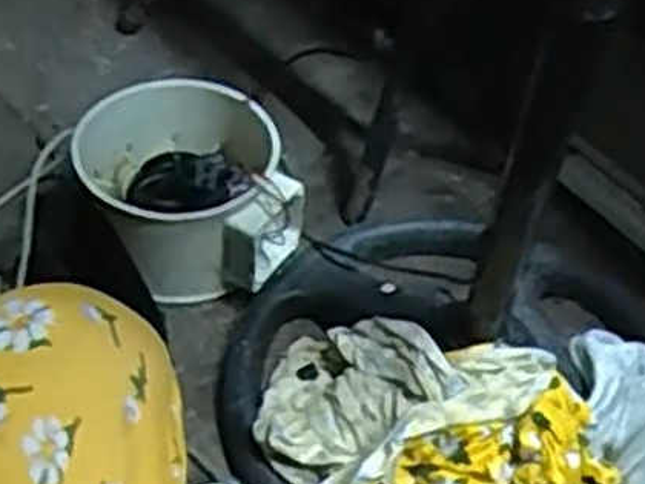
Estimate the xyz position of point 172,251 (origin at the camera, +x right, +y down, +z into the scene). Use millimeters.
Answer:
(-140, 9, 1024)

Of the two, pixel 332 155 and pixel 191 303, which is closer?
pixel 191 303

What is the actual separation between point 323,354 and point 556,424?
222mm

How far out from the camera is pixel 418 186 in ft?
3.980

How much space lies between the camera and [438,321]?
100.9cm

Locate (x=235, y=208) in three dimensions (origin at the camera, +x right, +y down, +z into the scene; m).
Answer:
(-0.080, -0.031, 1.011)

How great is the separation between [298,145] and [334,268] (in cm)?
19.9

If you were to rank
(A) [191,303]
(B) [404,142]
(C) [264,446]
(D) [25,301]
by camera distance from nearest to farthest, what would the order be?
(D) [25,301], (C) [264,446], (A) [191,303], (B) [404,142]

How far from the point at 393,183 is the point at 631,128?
272mm

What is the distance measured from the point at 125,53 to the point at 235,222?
16.46 inches

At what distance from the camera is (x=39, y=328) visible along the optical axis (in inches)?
18.83

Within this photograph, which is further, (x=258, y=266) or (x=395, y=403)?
(x=258, y=266)

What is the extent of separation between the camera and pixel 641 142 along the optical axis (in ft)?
3.442

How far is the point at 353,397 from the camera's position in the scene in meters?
0.943

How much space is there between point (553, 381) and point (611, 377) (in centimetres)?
6.9

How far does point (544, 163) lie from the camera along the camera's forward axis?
79.0cm

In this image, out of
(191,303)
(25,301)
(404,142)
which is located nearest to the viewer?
(25,301)

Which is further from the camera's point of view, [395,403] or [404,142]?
[404,142]

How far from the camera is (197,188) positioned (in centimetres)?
101.6

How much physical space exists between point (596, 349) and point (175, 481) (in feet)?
1.763

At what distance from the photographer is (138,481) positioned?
1.595 feet

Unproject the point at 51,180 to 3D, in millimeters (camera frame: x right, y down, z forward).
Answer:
(-283, -64, 1142)

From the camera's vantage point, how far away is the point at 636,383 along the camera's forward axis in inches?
37.00
